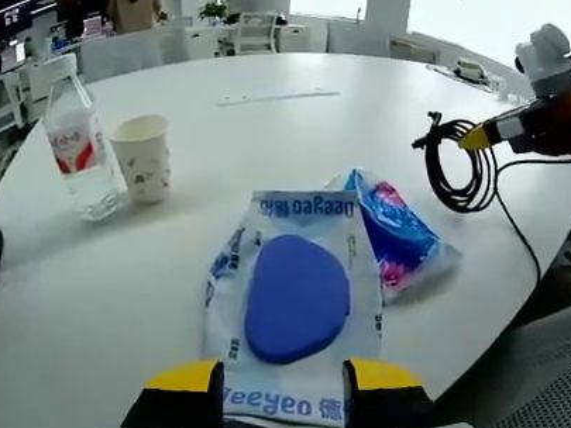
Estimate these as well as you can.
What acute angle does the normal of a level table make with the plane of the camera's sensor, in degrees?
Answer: 39°.
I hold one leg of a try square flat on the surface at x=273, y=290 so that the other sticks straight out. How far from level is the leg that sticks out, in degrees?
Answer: 88°.
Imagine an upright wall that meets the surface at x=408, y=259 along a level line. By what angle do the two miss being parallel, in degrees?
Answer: 46°.
